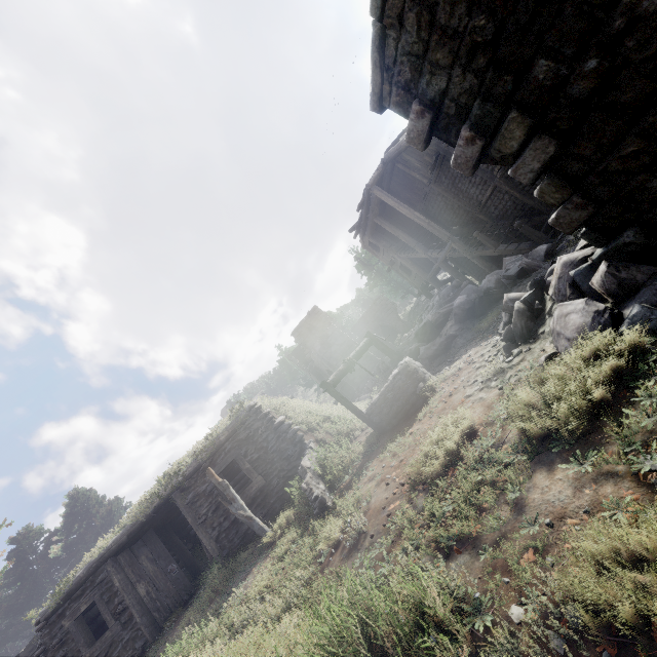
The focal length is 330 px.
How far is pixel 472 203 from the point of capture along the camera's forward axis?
17.0 meters

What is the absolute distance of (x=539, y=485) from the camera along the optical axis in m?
3.06

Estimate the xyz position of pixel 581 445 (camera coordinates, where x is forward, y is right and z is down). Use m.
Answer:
(3.07, 2.37, 1.09)

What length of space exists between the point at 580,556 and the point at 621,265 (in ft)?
12.1

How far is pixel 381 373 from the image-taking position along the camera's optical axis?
14.2m

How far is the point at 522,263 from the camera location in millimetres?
9469

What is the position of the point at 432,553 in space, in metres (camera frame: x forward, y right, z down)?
(3.31, 1.05, 2.27)

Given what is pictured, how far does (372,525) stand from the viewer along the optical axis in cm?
469

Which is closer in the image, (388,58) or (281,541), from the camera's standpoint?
(388,58)

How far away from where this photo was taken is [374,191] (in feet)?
59.6

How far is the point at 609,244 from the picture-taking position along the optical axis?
176 inches

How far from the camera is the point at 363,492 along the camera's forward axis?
5.80 metres

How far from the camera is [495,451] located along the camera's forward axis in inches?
155

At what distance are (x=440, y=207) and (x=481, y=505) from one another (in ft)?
60.3

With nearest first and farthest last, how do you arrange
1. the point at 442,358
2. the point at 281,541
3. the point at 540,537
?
the point at 540,537 → the point at 281,541 → the point at 442,358

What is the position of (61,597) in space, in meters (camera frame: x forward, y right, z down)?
(9.33, -7.59, 7.65)

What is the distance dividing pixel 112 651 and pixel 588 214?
47.9 feet

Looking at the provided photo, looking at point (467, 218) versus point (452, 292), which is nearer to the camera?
point (452, 292)

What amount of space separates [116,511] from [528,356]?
4810cm

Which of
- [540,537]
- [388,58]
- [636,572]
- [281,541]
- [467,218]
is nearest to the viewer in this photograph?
[636,572]

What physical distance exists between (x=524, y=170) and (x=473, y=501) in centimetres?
420

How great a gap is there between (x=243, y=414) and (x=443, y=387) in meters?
5.83

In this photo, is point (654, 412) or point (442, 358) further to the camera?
point (442, 358)
